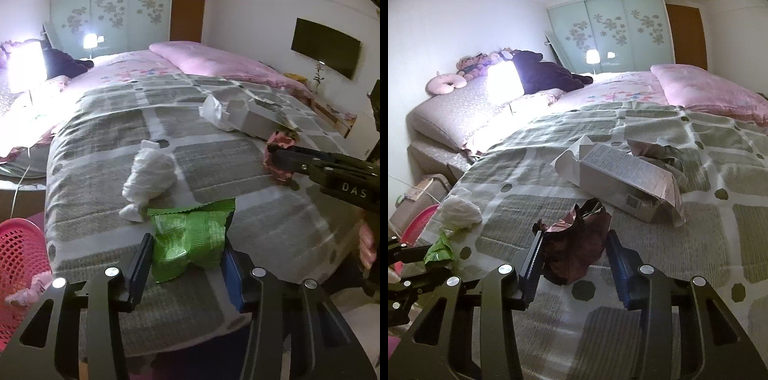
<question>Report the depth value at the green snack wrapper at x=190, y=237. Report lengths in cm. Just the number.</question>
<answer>10.4</answer>
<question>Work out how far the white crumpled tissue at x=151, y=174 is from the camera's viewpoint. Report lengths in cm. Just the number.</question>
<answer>12.8</answer>
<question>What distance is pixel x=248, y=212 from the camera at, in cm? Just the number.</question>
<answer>15.5</answer>
